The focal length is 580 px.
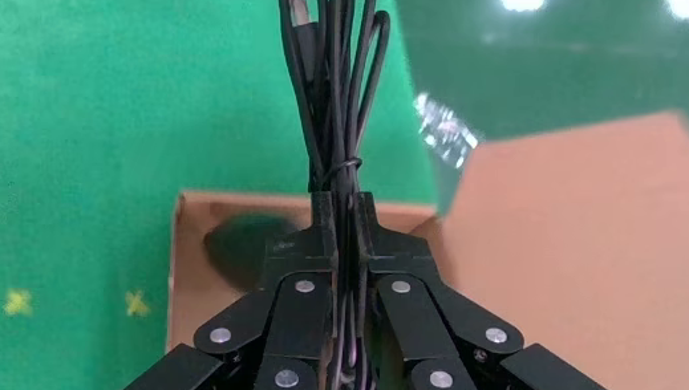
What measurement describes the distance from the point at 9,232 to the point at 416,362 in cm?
31.6

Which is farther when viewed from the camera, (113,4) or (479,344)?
(113,4)

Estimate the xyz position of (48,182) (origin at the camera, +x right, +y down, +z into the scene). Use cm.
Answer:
(-18.4, -0.8, 34.8)

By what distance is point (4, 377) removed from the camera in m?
0.305

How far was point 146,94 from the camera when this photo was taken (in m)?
0.392

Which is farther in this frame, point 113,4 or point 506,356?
point 113,4

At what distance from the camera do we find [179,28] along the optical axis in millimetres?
416

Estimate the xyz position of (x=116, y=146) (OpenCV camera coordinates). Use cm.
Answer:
(-15.0, -3.2, 37.3)

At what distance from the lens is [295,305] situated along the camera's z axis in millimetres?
108

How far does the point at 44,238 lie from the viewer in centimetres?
33.7

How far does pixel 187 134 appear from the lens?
1.298ft

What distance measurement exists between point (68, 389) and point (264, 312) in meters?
0.268

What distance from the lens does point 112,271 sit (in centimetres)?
34.7

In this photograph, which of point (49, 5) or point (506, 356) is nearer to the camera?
point (506, 356)

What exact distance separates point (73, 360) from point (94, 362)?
0.039 ft

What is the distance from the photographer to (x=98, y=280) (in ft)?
1.123

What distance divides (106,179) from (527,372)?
0.327 meters

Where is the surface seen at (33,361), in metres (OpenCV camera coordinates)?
(-0.176, 0.094, 0.314)

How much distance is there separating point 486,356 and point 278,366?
36mm

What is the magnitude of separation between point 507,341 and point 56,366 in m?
0.299

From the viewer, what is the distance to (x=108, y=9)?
0.398 m
